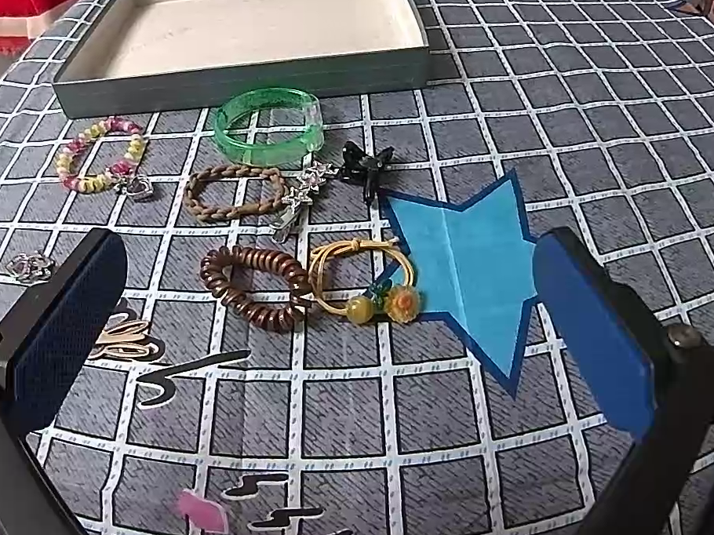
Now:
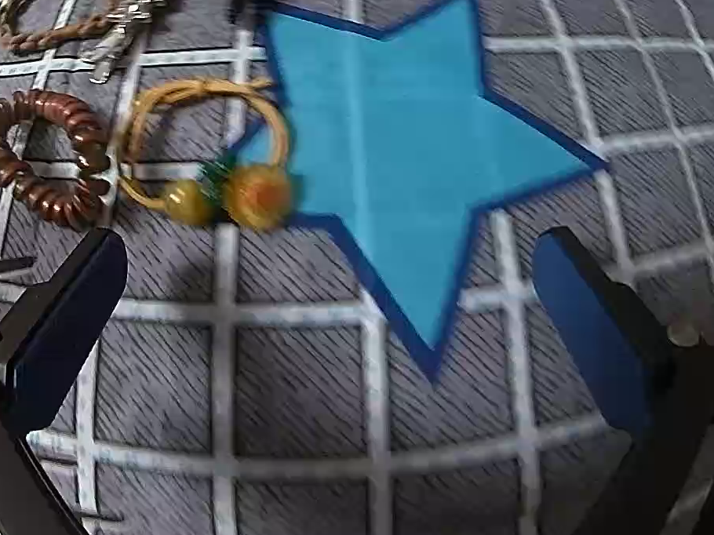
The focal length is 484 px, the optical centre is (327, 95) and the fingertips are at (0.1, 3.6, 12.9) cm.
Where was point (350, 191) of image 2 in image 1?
[453, 298]
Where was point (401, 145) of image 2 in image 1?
[479, 271]
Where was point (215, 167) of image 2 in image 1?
[380, 288]
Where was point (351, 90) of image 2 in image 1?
[446, 242]
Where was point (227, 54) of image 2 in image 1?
[366, 224]
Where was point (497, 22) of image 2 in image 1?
[530, 192]
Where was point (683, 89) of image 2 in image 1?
[656, 215]
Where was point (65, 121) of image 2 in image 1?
[275, 266]
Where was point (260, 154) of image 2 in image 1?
[400, 280]
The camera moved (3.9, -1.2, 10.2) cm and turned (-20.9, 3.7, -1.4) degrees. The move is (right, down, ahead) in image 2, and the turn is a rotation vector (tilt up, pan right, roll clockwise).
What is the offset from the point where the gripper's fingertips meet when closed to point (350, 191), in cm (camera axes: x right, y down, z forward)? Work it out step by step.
Same point in image 1: (453, 298)
Lens distortion: too large to triangulate
Depth ≈ 13.8 cm
Right of the camera = (x - centre x) × depth / focal length = (350 - 327) × 13.8 / 484 = 0.7 cm
Down from the camera = (y - centre y) × depth / focal length = (191 - 95) × 13.8 / 484 = 2.7 cm
From the fingertips = (right, down, depth) - fingertips = (0.7, 2.7, 13.8) - (0.1, 3.6, 12.9) = (0.6, -0.9, 0.9) cm
Would closing now pinch that exact spot? maybe
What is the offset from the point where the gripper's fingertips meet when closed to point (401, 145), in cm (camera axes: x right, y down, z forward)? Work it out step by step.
Same point in image 1: (479, 271)
Lens distortion: too large to triangulate
Depth ≈ 14.6 cm
Right of the camera = (x - centre x) × depth / focal length = (401 - 327) × 14.6 / 484 = 2.2 cm
Down from the camera = (y - centre y) × depth / focal length = (145 - 95) × 14.6 / 484 = 1.5 cm
From the fingertips = (right, down, depth) - fingertips = (2.2, 1.5, 14.6) - (0.1, 3.6, 12.9) = (2.1, -2.1, 1.7) cm
Would closing now pinch that exact spot? no
